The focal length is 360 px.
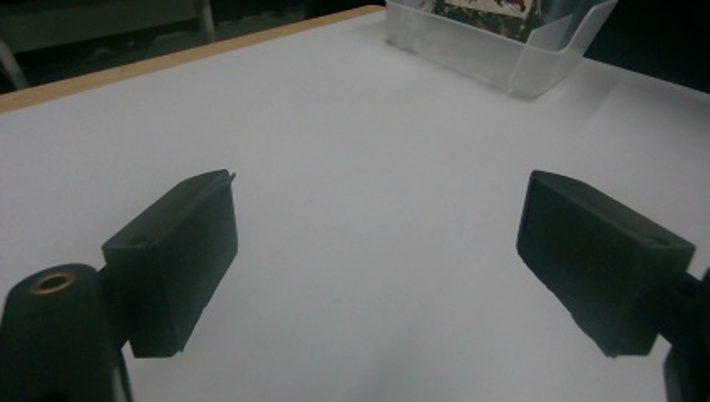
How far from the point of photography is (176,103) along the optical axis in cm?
32.2

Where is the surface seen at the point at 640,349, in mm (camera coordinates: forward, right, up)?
(73, 58, -30)

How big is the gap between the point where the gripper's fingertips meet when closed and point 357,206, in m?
0.138

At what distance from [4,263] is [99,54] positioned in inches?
78.89

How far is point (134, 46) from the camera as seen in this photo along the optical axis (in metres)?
1.792

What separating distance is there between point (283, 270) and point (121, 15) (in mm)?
1695

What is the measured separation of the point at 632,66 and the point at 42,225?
687 millimetres

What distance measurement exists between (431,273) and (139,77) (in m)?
0.331

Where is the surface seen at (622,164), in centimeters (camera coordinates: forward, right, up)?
(31.8, 23.6, 3.2)

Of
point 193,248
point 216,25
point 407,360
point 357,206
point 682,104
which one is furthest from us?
point 216,25

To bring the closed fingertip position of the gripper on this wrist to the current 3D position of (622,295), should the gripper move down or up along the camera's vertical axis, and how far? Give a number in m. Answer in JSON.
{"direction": "down", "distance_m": 0.023}

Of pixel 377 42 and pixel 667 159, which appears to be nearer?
pixel 667 159

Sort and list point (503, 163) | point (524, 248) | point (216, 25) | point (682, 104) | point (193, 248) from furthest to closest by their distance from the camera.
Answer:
point (216, 25)
point (682, 104)
point (503, 163)
point (524, 248)
point (193, 248)

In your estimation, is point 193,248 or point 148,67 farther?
point 148,67

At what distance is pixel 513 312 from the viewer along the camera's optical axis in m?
0.196

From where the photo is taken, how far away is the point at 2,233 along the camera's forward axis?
0.201 metres

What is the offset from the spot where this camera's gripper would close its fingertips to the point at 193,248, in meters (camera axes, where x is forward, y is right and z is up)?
(-0.030, -0.039, -0.015)

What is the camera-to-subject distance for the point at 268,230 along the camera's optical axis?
22.2 cm

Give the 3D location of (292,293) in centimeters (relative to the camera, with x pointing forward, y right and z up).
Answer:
(19.1, -3.3, -4.9)

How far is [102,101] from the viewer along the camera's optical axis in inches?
12.32

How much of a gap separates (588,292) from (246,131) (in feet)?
0.891

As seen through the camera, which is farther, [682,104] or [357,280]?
[682,104]

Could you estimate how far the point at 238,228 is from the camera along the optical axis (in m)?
0.221

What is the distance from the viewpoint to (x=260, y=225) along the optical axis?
0.737 ft

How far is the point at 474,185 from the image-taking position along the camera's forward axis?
0.904 feet

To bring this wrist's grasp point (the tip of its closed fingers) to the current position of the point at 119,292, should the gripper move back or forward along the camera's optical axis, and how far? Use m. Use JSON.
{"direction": "back", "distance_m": 0.041}

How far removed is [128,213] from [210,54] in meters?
0.258
